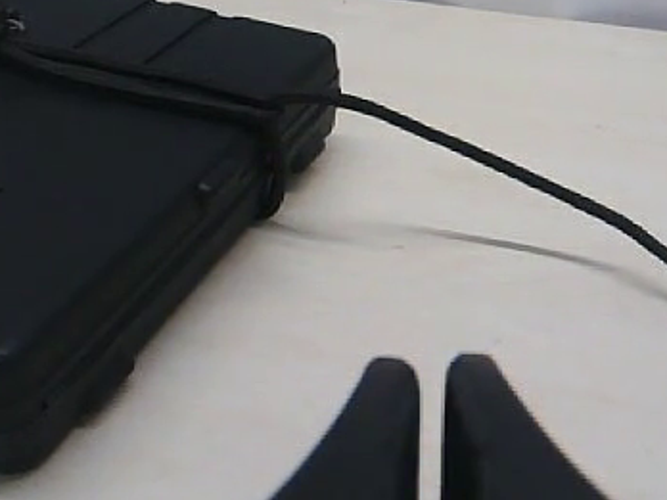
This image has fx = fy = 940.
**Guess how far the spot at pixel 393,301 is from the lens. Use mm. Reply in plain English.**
Around 422 mm.

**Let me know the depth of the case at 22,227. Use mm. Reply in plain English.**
About 363 mm.

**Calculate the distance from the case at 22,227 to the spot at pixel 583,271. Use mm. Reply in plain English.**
Around 250 mm.

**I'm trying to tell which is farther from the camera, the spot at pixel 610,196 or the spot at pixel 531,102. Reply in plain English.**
I'd go with the spot at pixel 531,102.

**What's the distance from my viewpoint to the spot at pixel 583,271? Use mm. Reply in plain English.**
Roughly 445 mm.

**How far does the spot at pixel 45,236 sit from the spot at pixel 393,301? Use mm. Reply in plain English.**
Around 150 mm.

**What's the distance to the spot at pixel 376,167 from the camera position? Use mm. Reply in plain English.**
About 513 mm from the camera.

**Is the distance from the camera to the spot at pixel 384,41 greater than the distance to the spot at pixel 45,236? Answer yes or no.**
Yes.

